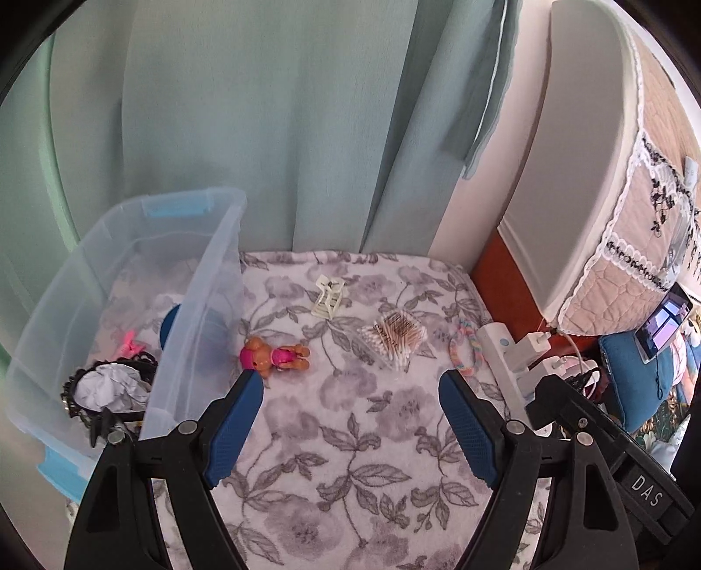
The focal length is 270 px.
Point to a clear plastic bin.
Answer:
(200, 281)

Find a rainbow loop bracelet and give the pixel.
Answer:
[467, 353]

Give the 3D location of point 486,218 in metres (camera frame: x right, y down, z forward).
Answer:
(0.239, -0.144, 0.411)

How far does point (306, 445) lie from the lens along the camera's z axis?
0.24m

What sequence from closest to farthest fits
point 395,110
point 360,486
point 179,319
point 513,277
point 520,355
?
point 179,319 < point 360,486 < point 395,110 < point 520,355 < point 513,277

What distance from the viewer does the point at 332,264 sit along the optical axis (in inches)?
16.84

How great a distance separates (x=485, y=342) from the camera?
0.33 meters

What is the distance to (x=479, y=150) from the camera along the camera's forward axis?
0.797 feet

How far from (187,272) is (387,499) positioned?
391 millimetres

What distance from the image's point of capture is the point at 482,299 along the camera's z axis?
1.407 feet

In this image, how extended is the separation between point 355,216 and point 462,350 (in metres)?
0.24

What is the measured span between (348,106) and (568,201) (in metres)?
0.28

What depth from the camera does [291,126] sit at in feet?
0.90

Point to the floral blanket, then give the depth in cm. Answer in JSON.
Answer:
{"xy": [351, 439], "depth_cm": 25.3}

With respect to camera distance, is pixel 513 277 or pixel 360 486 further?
pixel 513 277

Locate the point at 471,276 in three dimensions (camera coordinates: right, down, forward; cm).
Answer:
(22.9, -4.7, 46.6)

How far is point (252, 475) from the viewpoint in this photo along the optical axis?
0.21 metres

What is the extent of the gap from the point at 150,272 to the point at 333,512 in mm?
396

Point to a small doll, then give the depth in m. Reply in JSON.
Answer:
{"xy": [274, 355], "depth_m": 0.275}

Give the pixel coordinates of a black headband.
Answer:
(70, 386)

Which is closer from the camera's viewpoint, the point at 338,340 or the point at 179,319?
the point at 179,319

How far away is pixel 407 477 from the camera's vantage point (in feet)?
0.75
